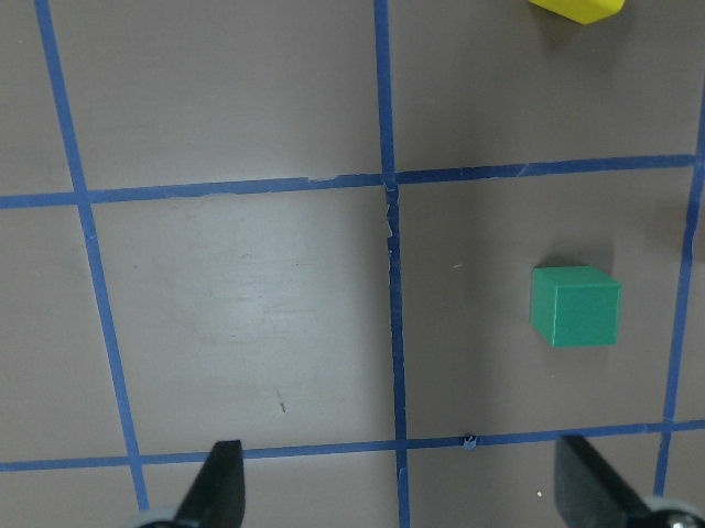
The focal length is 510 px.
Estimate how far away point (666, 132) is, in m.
0.389
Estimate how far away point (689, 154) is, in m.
0.393
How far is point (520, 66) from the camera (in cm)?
37.5
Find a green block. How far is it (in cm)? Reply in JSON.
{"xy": [573, 306], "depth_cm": 37.2}
